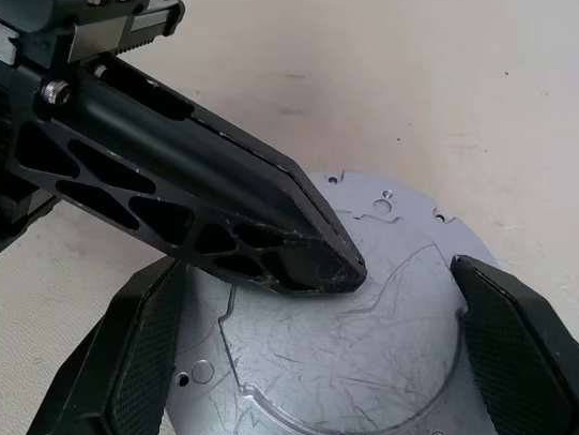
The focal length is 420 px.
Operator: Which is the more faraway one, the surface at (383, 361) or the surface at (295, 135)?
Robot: the surface at (295, 135)
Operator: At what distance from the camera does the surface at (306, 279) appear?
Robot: 3.6 inches
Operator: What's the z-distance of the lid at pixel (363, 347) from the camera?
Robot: 3.5 inches
